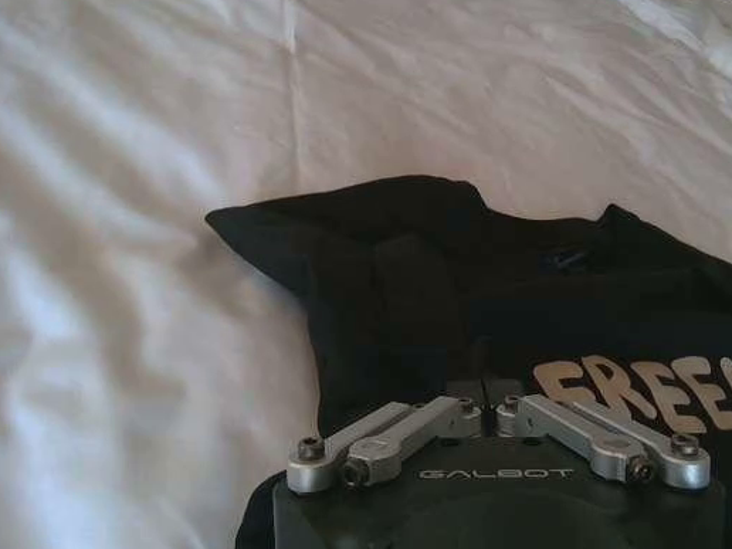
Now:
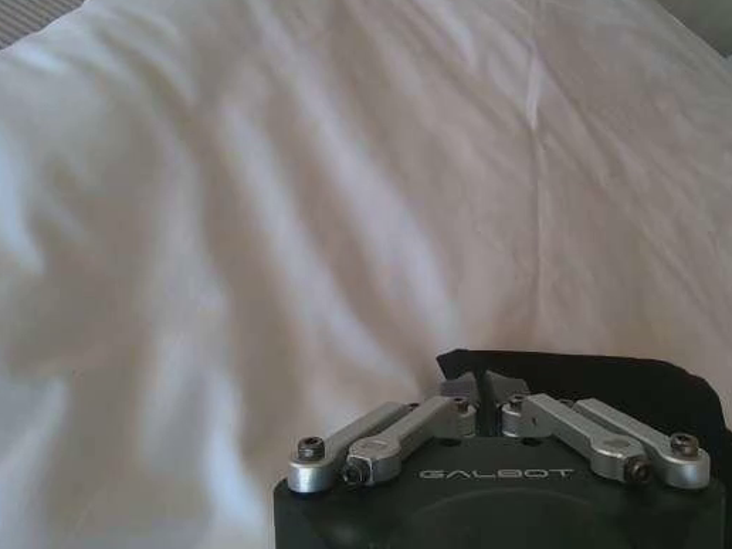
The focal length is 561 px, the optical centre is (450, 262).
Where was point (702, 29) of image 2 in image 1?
out of view
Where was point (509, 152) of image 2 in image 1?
[263, 71]
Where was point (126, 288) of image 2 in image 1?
out of view
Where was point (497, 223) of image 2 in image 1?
[254, 121]
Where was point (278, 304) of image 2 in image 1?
[60, 215]
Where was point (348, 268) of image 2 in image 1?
[121, 182]
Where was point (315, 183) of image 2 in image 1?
[80, 135]
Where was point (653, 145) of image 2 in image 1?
[424, 37]
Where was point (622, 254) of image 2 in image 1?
[383, 118]
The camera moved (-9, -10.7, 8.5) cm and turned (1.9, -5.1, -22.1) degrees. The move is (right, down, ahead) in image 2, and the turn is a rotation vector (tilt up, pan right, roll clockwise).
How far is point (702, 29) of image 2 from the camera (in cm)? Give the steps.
Same point in image 1: out of view, so can't triangulate
Estimated depth ≈ 313.7 cm
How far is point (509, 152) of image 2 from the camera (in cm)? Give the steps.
Same point in image 1: (263, 71)
Lens distortion: small
With the camera's turn undone = (263, 71) rotated by (-1.9, 5.1, 22.1) degrees = (396, 50)
Shift in x = 396 − 509 = -113 px
Pixels from centre = 396 − 450 = -54 px
Depth = (focal length × move right − pixels from centre × move ahead) / shift = (561 × (-9) − (-54) × 8.5) / (-113) = (-5049 − (-459)) / (-113) = -4590 / (-113) = 40.6 cm
